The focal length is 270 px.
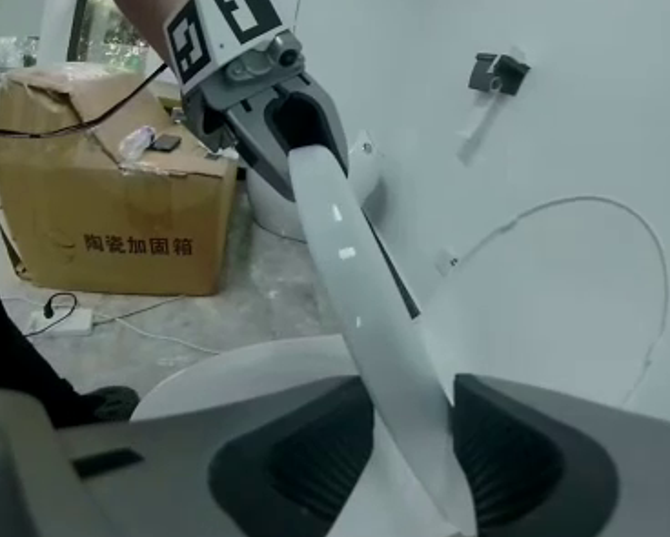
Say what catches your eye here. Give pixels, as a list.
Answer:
- cardboard box (119, 206)

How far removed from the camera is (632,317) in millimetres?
212

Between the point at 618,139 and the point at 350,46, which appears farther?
the point at 350,46

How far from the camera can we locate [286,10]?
1155 mm

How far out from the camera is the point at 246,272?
1.160 metres

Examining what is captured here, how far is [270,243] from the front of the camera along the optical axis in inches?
54.04

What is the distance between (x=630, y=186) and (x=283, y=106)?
2.260 feet

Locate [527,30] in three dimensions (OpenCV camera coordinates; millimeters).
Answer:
(594, -801, 565)

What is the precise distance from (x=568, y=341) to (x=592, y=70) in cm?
70.8

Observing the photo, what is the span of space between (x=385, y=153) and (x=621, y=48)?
1.295 metres

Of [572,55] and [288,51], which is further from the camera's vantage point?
[572,55]

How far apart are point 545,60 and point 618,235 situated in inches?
27.66

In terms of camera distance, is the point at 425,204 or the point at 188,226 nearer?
the point at 188,226

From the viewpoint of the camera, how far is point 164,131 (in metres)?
0.922

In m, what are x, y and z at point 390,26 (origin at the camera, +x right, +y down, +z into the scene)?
(0.248, -1.413, 1.240)

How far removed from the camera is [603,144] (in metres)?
0.407

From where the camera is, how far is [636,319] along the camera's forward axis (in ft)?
0.681

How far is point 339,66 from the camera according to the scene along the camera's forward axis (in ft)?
4.504
